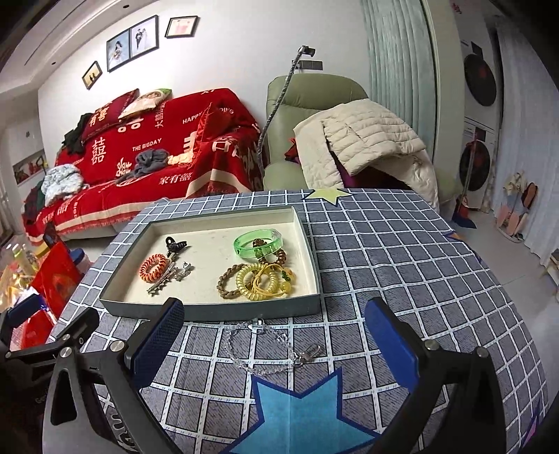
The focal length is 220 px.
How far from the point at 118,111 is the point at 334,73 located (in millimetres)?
1912

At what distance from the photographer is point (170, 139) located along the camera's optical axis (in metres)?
1.42

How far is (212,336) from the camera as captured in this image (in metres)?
0.22

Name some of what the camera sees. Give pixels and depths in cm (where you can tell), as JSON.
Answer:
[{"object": "green bangle", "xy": [258, 243]}, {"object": "orange coil hair tie", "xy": [153, 266]}, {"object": "brown braided tie", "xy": [227, 280]}, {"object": "white jacket", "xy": [363, 139], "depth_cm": 61.2}, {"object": "shallow grey tray", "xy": [209, 309], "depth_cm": 21.6}, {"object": "clear bead bracelet", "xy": [265, 345]}]

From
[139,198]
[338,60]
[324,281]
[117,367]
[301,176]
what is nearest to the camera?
[117,367]

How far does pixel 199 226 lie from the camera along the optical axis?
39.5 cm

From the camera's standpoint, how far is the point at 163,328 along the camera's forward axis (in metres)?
0.08

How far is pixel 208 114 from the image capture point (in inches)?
39.23

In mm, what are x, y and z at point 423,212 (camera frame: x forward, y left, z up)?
(406, -346, 60)

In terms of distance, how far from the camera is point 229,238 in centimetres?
36.7

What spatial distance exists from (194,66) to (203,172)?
4.254 feet

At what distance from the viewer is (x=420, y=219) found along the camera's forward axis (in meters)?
0.39

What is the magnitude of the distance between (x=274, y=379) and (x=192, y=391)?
83 millimetres

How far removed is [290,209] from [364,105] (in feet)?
2.36

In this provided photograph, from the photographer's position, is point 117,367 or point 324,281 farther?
point 324,281

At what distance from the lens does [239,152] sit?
96.1 centimetres

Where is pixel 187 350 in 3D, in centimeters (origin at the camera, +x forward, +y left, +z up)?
(20.0, 9.4, -12.3)

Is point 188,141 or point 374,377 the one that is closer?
point 374,377
